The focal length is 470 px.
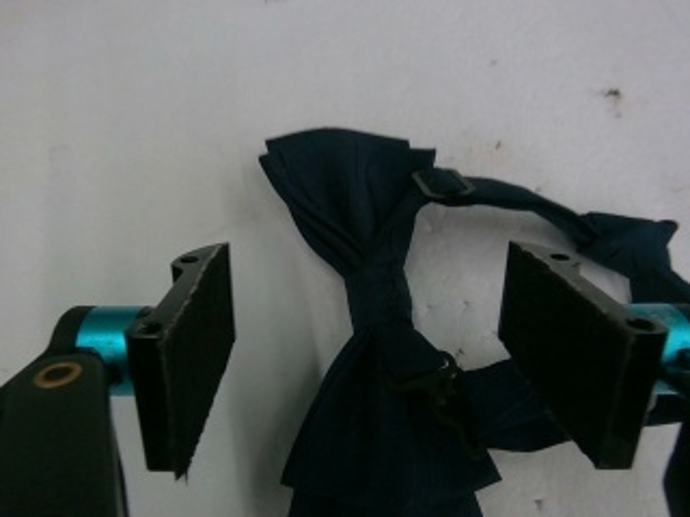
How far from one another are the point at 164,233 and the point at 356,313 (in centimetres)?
6.8

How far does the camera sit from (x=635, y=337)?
68mm

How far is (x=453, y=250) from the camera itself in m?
0.150

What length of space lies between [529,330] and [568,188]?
8.4cm

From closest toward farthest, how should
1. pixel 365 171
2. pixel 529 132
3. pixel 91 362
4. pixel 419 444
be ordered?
pixel 91 362
pixel 419 444
pixel 365 171
pixel 529 132

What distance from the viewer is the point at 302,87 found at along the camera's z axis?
6.77 inches

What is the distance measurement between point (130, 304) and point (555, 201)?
0.139 meters

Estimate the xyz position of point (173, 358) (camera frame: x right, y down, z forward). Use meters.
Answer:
(-0.025, 0.015, 0.067)

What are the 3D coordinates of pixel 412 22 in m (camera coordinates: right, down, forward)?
(0.027, -0.094, 0.187)

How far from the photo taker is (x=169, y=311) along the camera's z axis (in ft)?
0.237

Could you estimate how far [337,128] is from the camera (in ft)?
0.543

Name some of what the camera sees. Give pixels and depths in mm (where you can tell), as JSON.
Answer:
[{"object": "white foam mat", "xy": [78, 130], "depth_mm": 161}, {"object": "dark blue bow tie", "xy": [369, 324]}]

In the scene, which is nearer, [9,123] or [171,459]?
[171,459]

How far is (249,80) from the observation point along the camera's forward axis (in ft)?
0.565

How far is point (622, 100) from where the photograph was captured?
0.175m

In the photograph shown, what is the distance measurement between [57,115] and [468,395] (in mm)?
166

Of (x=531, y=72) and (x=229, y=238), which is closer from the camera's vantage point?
(x=229, y=238)

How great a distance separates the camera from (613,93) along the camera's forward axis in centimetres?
17.6
